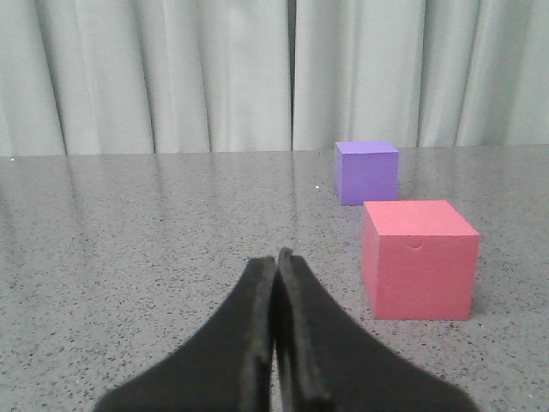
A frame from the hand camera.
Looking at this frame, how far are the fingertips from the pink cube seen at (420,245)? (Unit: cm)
~16.8 centimeters

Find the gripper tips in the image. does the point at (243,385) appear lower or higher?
lower

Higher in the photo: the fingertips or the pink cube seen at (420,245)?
the pink cube seen at (420,245)

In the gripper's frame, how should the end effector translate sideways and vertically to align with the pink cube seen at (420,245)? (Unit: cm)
right: 9.1 centimeters and down: 5.1 centimeters

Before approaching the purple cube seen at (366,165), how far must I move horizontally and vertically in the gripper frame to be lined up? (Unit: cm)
right: 10.3 centimeters and down: 6.3 centimeters

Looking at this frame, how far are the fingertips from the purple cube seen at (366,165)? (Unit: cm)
~35.6 centimeters

